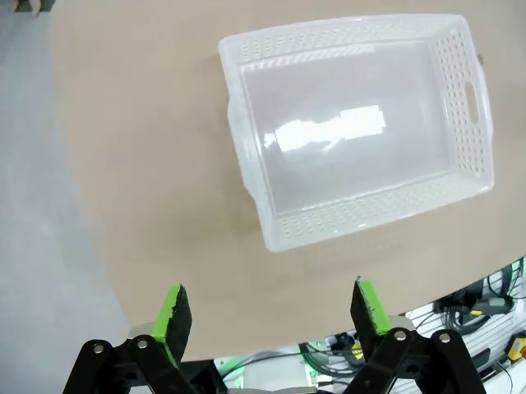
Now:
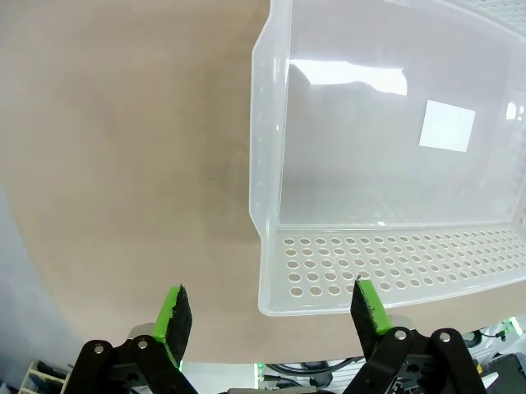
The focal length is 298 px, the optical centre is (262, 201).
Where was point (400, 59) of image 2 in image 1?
[314, 95]
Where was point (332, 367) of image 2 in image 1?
hidden
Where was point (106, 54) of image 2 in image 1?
[155, 137]
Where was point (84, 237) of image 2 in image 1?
[155, 256]
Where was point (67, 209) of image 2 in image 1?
[143, 238]
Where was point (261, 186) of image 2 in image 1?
[247, 172]
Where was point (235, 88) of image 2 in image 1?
[230, 140]
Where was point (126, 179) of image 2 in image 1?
[180, 207]
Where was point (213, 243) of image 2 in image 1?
[240, 237]
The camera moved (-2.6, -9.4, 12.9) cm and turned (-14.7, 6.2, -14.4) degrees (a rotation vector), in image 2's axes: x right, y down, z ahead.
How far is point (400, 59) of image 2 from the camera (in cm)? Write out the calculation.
Same point in image 1: (314, 95)
Lens distortion: too large to triangulate
Depth ≈ 16.8 cm
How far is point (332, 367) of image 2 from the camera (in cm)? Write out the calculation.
Same point in image 1: hidden, so can't triangulate
Depth ≈ 52.0 cm
